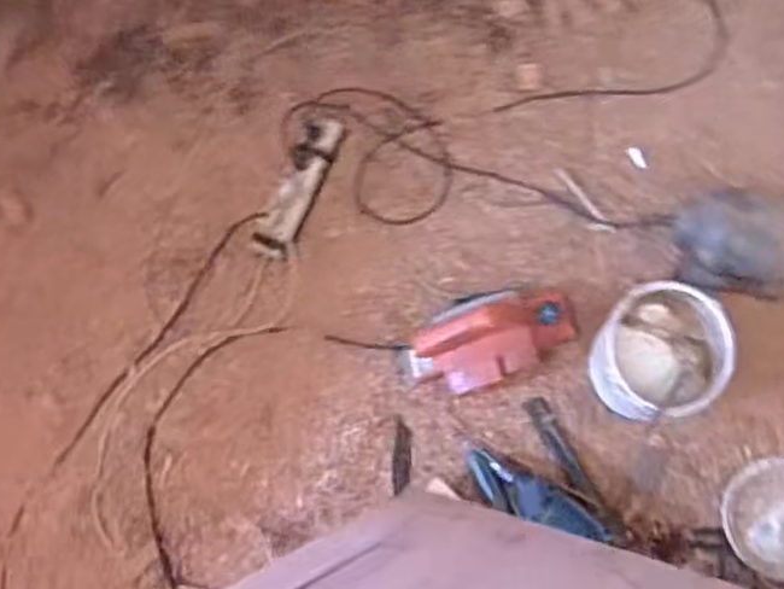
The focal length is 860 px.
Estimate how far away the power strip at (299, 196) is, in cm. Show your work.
Edges: (330, 118), (264, 255)
Physical size ≈ 25.4 cm
Size in the image = √((330 - 264)² + (255 - 118)²) = 152 px
Depth = focal length × physical size / size in the image = 860 × 25.4 / 152 = 143.7 cm
